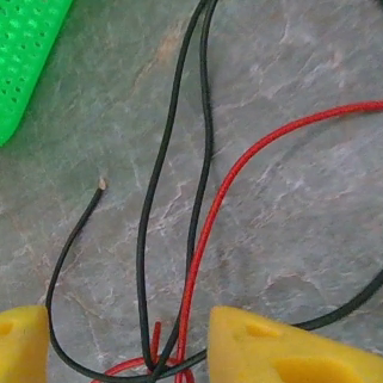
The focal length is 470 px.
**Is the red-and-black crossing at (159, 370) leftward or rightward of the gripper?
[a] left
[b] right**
b

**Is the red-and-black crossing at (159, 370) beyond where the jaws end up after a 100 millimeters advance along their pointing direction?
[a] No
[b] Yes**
a

